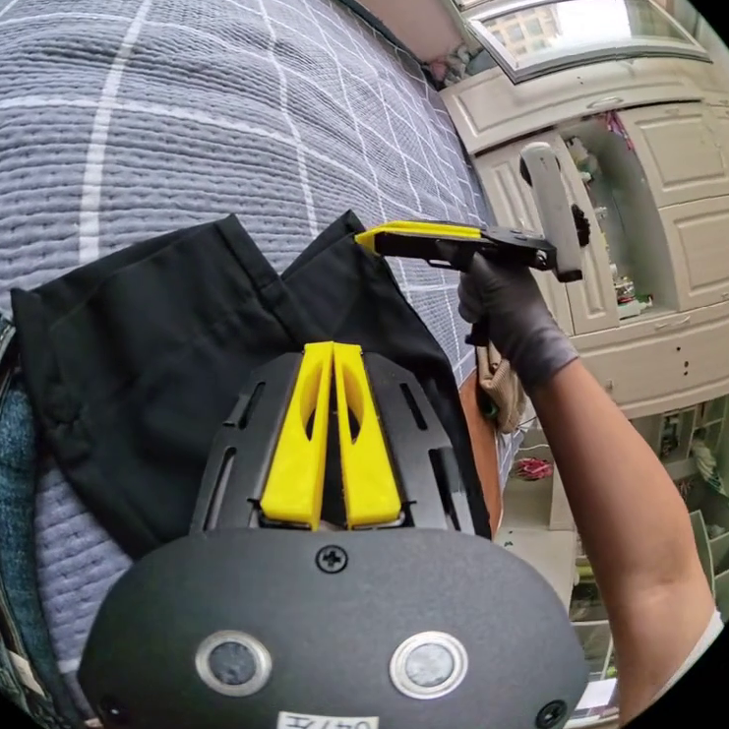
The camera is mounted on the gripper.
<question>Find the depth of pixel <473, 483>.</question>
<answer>1.150 m</answer>
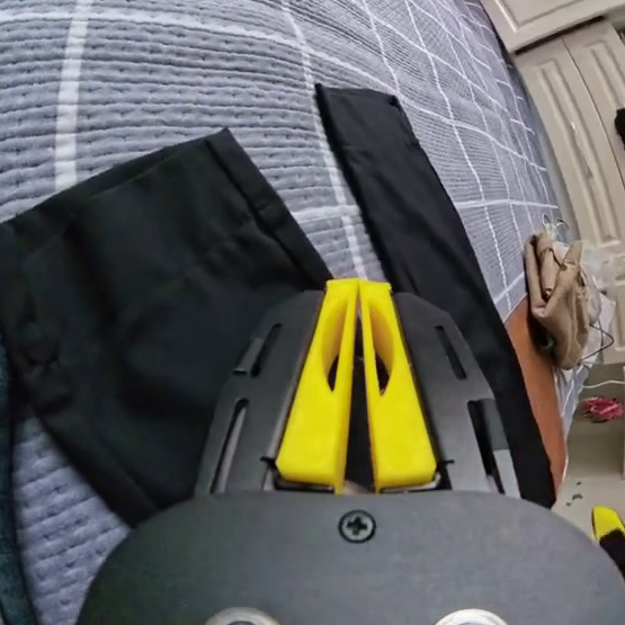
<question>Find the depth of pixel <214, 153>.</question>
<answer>0.351 m</answer>
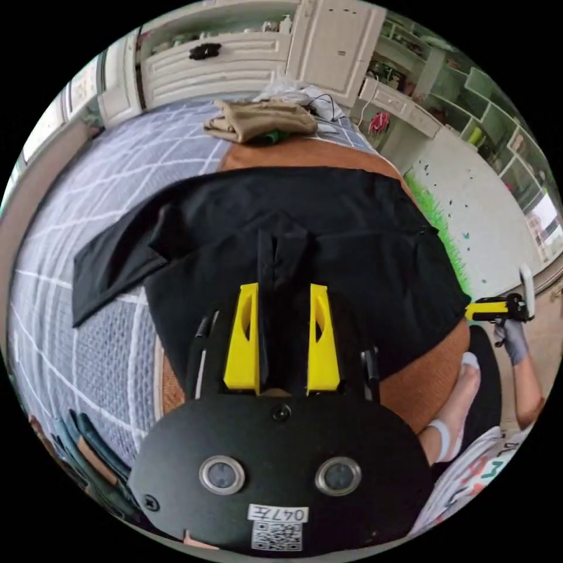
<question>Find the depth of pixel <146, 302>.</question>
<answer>0.371 m</answer>
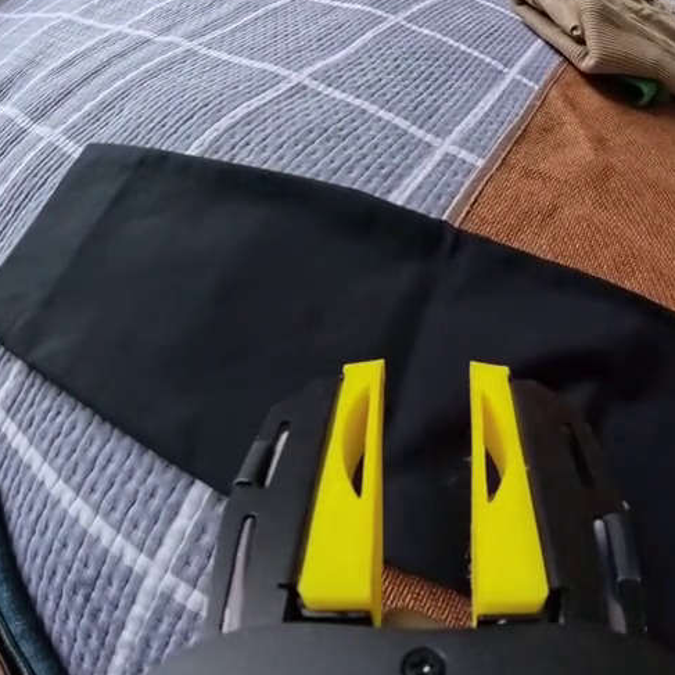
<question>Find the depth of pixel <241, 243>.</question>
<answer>0.519 m</answer>
